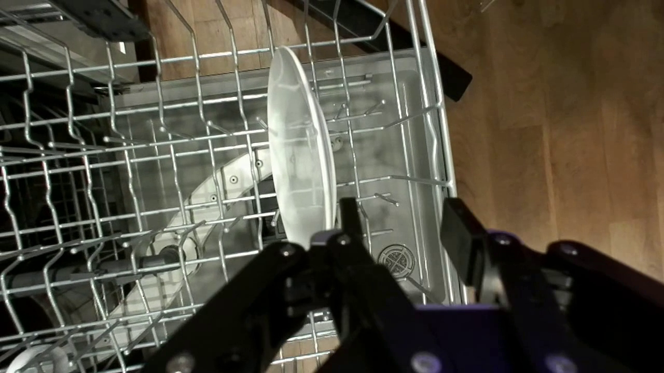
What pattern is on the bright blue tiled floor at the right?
The floor at the right isn't blue tile; it's brown and looks like wood.
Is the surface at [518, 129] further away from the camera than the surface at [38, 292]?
yes
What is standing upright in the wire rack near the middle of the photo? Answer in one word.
Plate
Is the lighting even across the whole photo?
No, the middle is fairly bright while the gripper and some of the edges are quite dark.
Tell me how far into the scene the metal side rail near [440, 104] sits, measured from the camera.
27.9 centimetres
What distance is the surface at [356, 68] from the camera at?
73.1 centimetres
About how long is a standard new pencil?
A standard new pencil is about 19 centimetres long, or roughly 7.5 inches.
